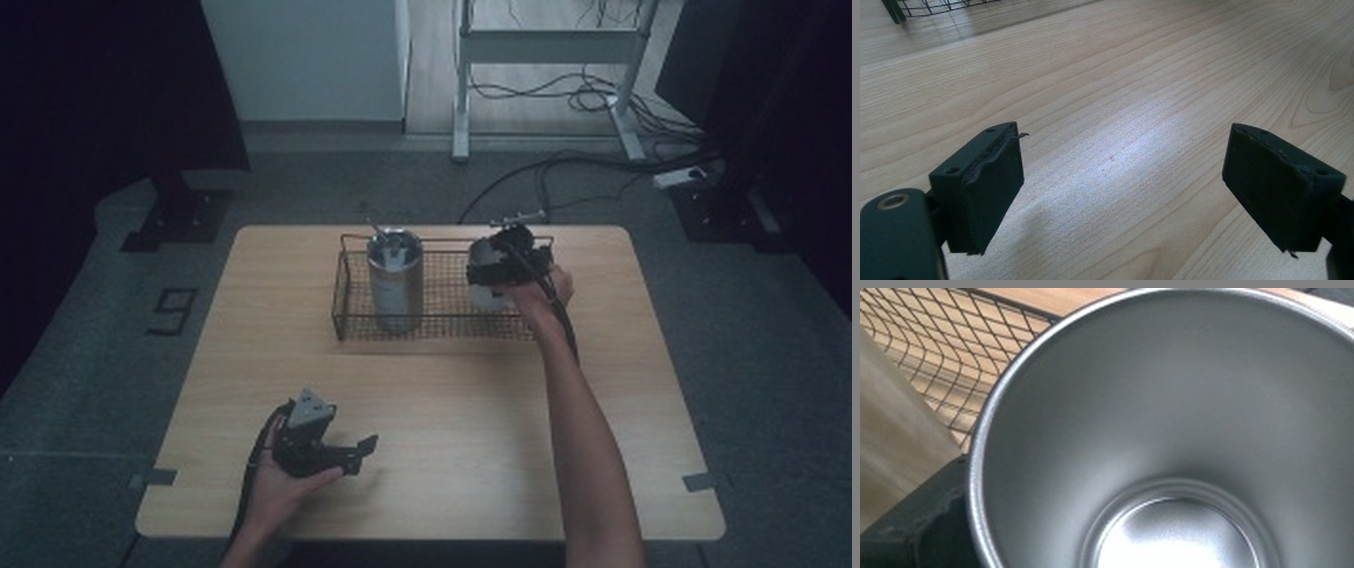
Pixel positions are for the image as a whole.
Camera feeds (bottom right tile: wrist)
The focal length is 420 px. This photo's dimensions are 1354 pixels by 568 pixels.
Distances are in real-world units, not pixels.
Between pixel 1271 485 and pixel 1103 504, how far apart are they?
1.72 inches

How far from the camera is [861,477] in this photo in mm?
164

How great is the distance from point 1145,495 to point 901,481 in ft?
0.373

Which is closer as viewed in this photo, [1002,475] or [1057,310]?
[1002,475]

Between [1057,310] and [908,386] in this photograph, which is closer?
[908,386]

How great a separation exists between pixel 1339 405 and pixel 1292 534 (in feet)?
0.111

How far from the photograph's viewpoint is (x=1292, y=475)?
0.092 metres

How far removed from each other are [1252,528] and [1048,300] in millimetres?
229

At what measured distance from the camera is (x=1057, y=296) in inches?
11.53

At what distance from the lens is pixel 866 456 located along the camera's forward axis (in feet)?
0.534

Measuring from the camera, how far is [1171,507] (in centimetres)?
12.0

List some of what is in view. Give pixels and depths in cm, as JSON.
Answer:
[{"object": "shiny steel cup", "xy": [1206, 498], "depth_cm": 11.8}]

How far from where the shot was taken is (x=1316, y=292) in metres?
1.144

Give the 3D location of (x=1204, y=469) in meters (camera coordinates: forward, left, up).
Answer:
(0.111, -0.027, -0.011)

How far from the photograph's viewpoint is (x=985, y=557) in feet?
0.200

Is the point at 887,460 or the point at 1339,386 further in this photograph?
the point at 887,460

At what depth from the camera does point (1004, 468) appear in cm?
7.5

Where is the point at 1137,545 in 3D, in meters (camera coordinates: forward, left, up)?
(0.114, -0.009, -0.033)
